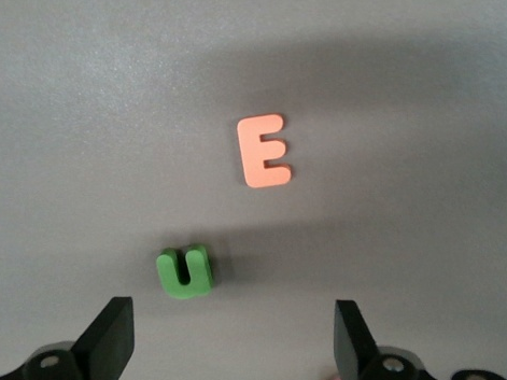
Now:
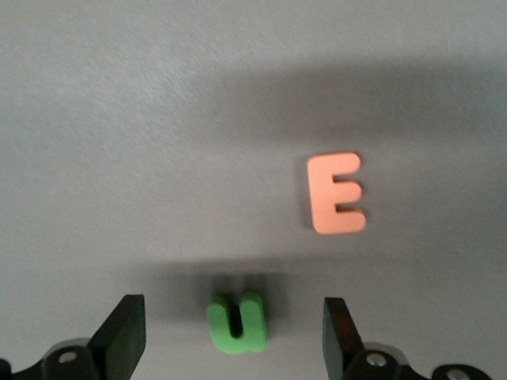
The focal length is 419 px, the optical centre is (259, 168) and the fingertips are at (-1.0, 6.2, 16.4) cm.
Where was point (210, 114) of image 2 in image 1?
[157, 88]
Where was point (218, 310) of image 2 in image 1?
[166, 260]
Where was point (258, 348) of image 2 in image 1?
[205, 292]
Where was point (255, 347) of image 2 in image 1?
[202, 292]
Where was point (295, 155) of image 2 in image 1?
[227, 119]
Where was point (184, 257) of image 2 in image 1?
[137, 219]
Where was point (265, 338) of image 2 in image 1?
[210, 283]
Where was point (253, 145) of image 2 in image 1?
[190, 112]
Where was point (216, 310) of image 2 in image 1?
[165, 260]
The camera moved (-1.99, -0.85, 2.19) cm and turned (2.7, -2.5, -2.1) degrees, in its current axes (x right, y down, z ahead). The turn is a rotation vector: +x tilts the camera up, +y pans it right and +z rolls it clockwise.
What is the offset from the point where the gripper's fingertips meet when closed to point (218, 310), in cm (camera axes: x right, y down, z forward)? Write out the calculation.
Same point in image 1: (166, 260)
Lens distortion: small
Corrected for the turn = (166, 260) rotated by (-2.7, 2.5, 2.1) degrees = (180, 277)
Shift in x = 180 - 218 = -38 px
Pixels from centre = 180 - 259 = -79 px
Depth = (focal length * move right - pixels from centre * move ahead) / shift = (419 * (-1.99) - (-79) * 2.19) / (-38) = (-833.81 - (-173.01)) / (-38) = -660.8 / (-38) = 17.4 cm
Right of the camera = (x - centre x) * depth / focal length = (218 - 259) * 17.4 / 419 = -1.7 cm
Down from the camera = (y - centre y) * depth / focal length = (310 - 168) * 17.4 / 419 = 5.9 cm
From the fingertips = (right, down, depth) - fingertips = (-1.7, 5.9, 17.4) - (-1.0, 6.2, 16.4) = (-0.7, -0.3, 1.0) cm
Between the fingers? maybe
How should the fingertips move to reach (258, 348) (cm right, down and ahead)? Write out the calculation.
Same point in image 1: (205, 292)
Lens distortion: small
Corrected for the turn = (205, 292) rotated by (-2.7, 2.5, 2.1) degrees = (218, 311)
Shift in x = 218 - 258 = -40 px
Pixels from centre = 218 - 259 = -41 px
Depth = (focal length * move right - pixels from centre * move ahead) / shift = (419 * (-1.99) - (-41) * 2.19) / (-40) = (-833.81 - (-89.79)) / (-40) = -744.02 / (-40) = 18.6 cm
Right of the camera = (x - centre x) * depth / focal length = (258 - 259) * 18.6 / 419 = 0.0 cm
Down from the camera = (y - centre y) * depth / focal length = (348 - 168) * 18.6 / 419 = 8.0 cm
From the fingertips = (right, down, depth) - fingertips = (0.0, 8.0, 18.6) - (-1.0, 6.2, 16.4) = (1.0, 1.8, 2.2) cm
Between the fingers? no
